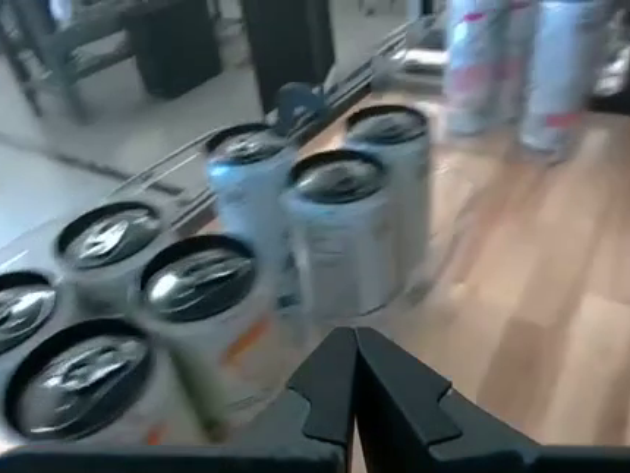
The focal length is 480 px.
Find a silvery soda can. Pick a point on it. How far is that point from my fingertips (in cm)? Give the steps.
Where the fingertips would meet: pixel (359, 351), depth ≈ 11.0 cm
Silvery soda can: pixel (570, 21), depth ≈ 45.7 cm
Forward = object depth − fingertip depth = 45.7 − 11.0 = 34.7 cm
Right of the fingertips ≈ 23.8 cm
Down from the fingertips ≈ -26.0 cm
Total distance = √(forward² + right² + down²) = √(34.7² + 23.8² + (-26.0)²) = 49.5 cm
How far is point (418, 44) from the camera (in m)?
0.814
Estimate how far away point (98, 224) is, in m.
0.243
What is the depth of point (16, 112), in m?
3.563
